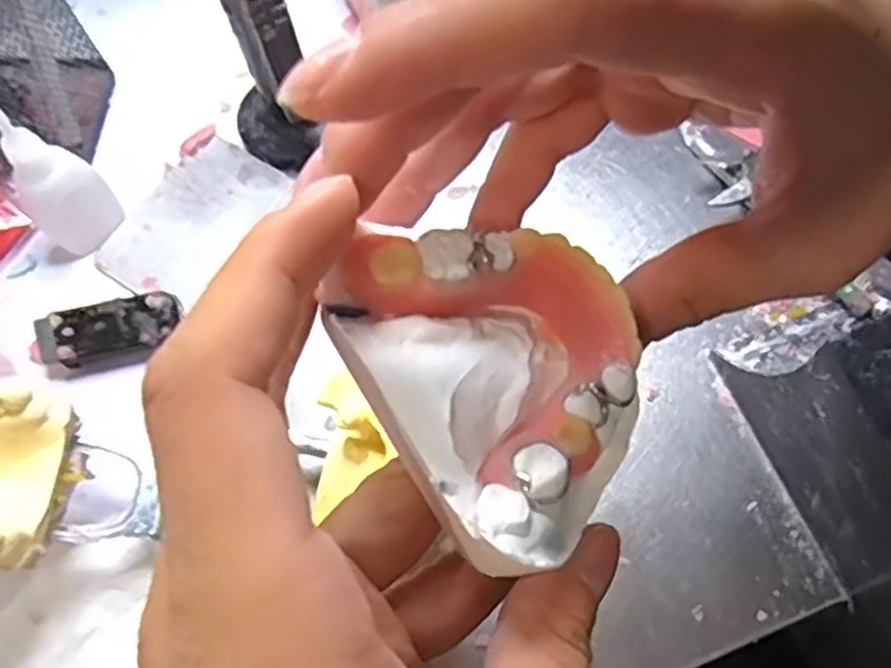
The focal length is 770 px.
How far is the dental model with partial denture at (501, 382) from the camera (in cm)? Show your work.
Edges: (490, 232), (490, 577)
Actual size ≈ 6.8 cm
Size in the image = 577 - 232 = 345 px
Distance from the camera = focal length * actual size / size in the image = 770 * 6.8 / 345 = 15.2 cm
